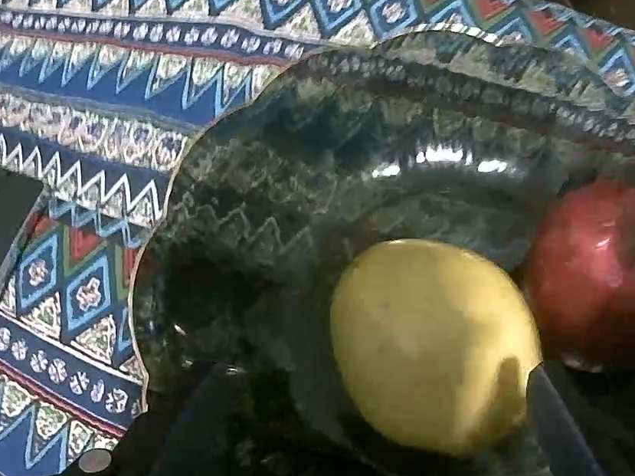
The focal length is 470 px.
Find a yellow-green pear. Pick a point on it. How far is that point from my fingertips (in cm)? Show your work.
Where the fingertips would meet: at (373, 362), depth ≈ 13.1 cm
Yellow-green pear: at (432, 344), depth ≈ 13.2 cm
Ahead = object depth - fingertip depth = 13.2 - 13.1 = 0.1 cm
Right of the fingertips ≈ 1.7 cm
Down from the fingertips ≈ -0.5 cm
Distance = sqrt(ahead^2 + right^2 + down^2) = sqrt(0.1^2 + 1.7^2 + (-0.5)^2) = 1.8 cm
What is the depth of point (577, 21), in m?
0.26
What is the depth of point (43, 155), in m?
0.22
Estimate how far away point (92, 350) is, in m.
0.18
